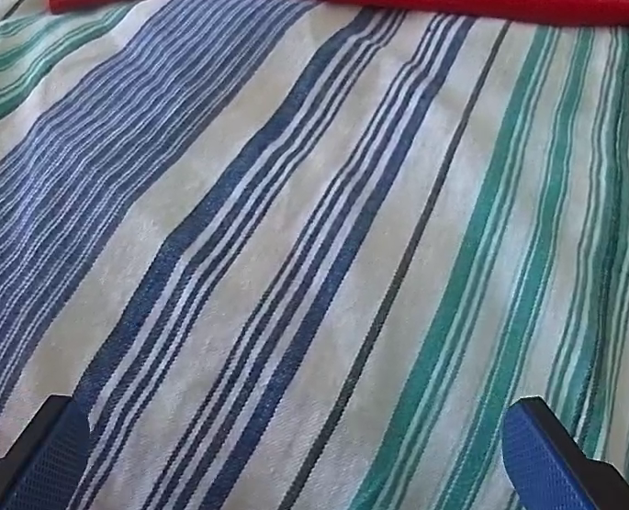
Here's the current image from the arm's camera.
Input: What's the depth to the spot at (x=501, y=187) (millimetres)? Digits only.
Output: 175
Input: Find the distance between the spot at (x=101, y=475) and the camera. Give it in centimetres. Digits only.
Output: 12
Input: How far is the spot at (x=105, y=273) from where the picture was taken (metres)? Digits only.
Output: 0.14
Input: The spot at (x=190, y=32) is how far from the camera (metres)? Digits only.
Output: 0.20
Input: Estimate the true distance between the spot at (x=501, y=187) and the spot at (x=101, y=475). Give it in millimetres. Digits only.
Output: 144
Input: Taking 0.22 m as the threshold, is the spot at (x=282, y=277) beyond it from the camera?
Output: no
